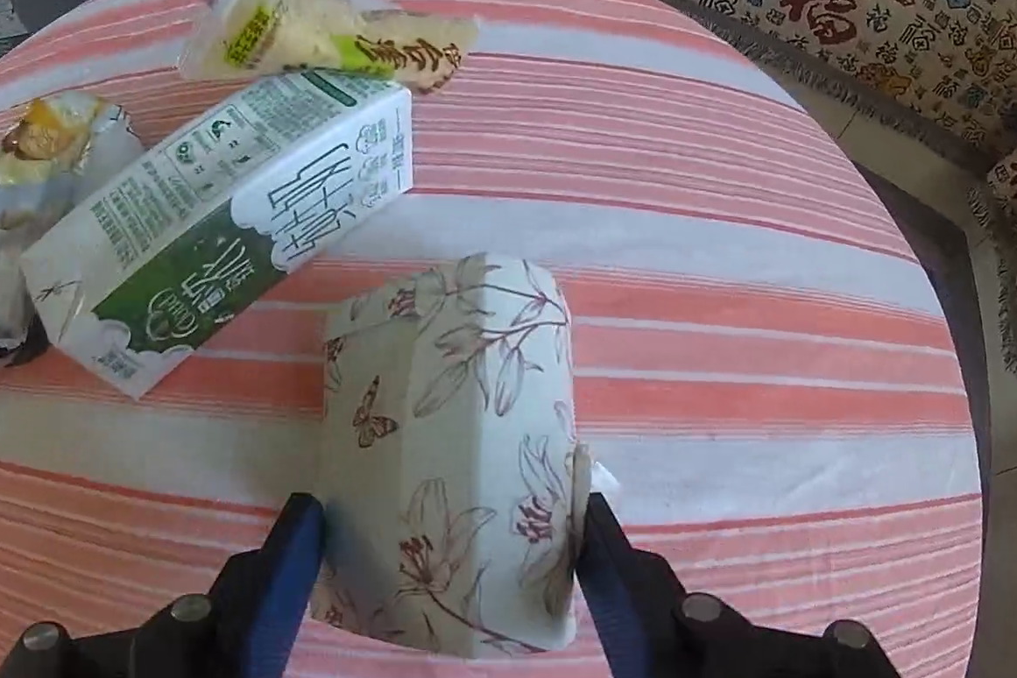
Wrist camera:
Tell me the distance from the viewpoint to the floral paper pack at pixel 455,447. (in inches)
The floral paper pack at pixel 455,447 sits about 3.7 inches away.
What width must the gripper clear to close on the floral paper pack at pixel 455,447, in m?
I'd say 0.058 meters.
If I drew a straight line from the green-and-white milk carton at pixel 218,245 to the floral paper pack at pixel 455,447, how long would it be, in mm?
Approximately 74 millimeters.
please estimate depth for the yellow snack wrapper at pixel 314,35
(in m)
Around 0.109 meters.
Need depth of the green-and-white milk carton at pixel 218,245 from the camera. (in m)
Approximately 0.119 meters.
